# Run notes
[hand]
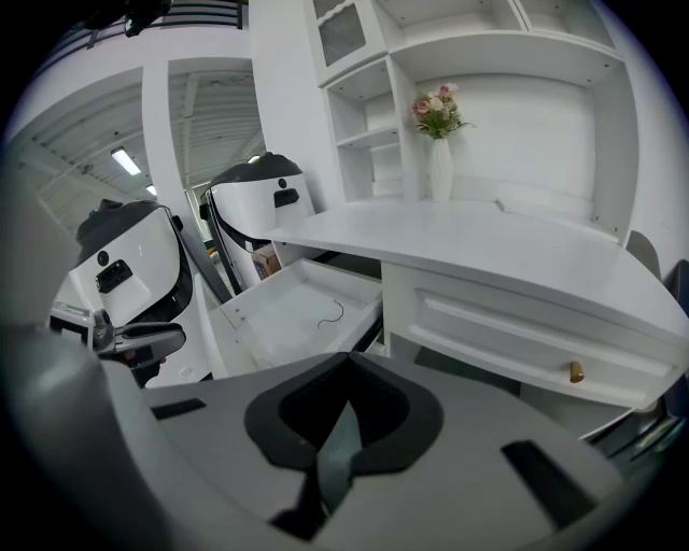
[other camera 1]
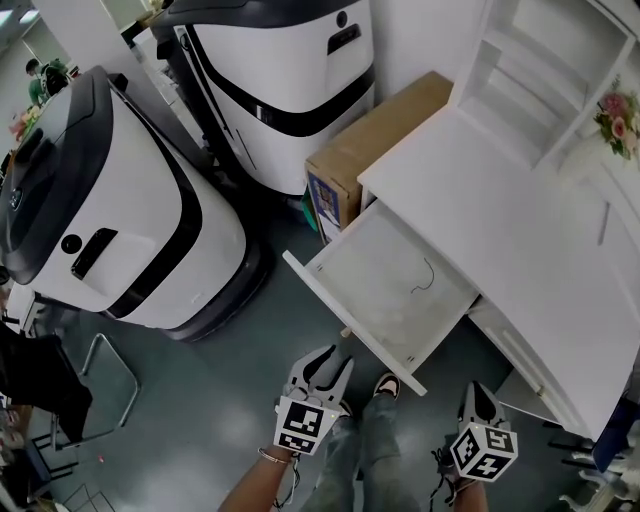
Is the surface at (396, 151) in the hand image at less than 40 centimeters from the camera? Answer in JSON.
{"answer": false}
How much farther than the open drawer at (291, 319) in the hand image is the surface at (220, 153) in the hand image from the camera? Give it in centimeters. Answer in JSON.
{"answer_cm": 266.3}
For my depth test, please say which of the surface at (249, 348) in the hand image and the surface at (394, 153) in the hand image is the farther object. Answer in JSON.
{"answer": "surface at (394, 153) in the hand image"}
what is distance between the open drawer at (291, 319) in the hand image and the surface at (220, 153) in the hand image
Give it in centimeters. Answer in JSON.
{"answer_cm": 549.0}
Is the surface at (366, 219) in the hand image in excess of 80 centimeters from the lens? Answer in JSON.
{"answer": false}
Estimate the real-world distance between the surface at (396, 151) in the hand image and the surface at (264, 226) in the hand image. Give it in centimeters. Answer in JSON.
{"answer_cm": 71.2}
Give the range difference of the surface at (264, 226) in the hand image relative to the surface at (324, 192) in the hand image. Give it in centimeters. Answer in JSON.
{"answer_cm": -28.7}
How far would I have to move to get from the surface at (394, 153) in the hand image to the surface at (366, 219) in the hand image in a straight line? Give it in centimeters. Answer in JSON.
{"answer_cm": 51.6}
